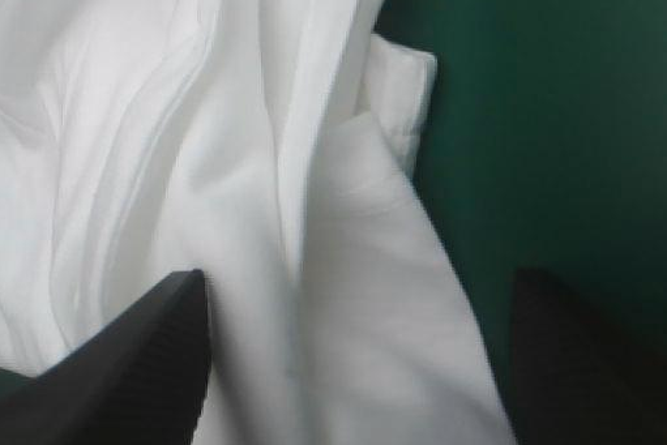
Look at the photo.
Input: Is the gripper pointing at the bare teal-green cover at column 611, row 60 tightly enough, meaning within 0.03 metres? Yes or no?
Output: No.
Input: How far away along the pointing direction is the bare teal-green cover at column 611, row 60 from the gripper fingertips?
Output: Approximately 0.013 metres.
